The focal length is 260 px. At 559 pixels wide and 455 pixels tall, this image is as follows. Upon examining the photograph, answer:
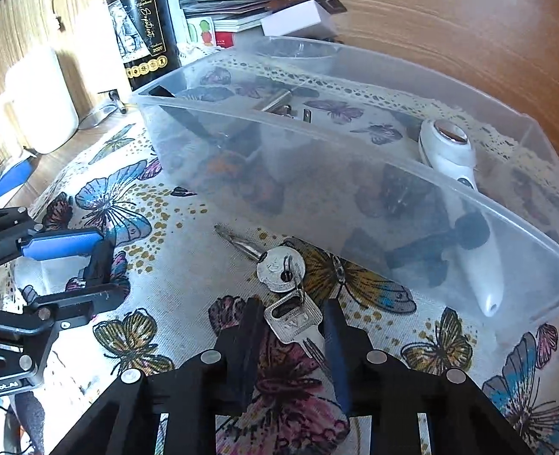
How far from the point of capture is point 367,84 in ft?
0.792

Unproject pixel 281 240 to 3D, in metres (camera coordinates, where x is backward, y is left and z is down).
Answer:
(-0.146, -0.001, 0.007)

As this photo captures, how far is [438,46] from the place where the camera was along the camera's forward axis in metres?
0.224

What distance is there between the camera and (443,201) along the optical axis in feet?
0.251

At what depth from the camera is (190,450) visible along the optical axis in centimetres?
4.0

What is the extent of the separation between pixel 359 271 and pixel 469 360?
7.9 centimetres

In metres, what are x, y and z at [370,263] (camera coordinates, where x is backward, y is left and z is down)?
(-0.128, -0.046, 0.018)

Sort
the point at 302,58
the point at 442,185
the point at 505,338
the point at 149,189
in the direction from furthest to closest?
1. the point at 302,58
2. the point at 149,189
3. the point at 505,338
4. the point at 442,185

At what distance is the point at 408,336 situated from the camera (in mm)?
108

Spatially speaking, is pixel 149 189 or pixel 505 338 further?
pixel 149 189

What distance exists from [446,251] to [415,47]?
29.8 cm

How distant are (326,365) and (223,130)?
11.2 centimetres

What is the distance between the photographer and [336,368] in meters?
0.077

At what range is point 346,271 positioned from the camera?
5.21 inches

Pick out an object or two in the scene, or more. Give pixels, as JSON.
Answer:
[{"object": "clear plastic bin", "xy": [405, 199]}, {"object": "white jug", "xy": [40, 105]}]

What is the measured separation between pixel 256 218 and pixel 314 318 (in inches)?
2.63

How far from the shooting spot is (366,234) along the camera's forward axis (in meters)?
0.114

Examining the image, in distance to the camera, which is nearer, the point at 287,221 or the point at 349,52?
the point at 287,221
